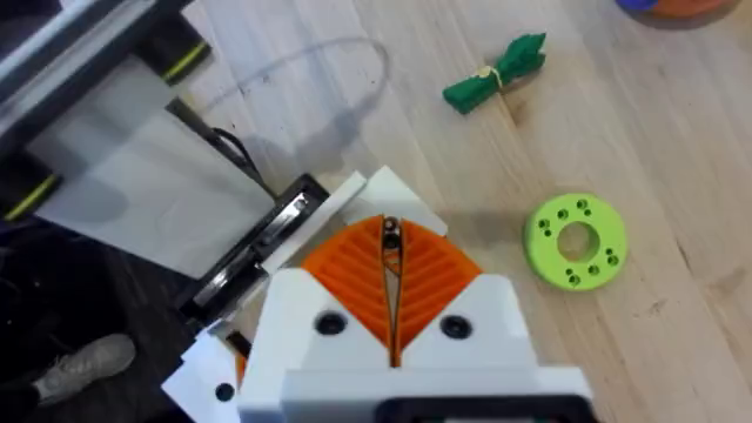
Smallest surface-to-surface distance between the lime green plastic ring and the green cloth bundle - 4 in
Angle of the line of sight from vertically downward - 2 degrees
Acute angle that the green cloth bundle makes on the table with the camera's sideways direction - 32 degrees
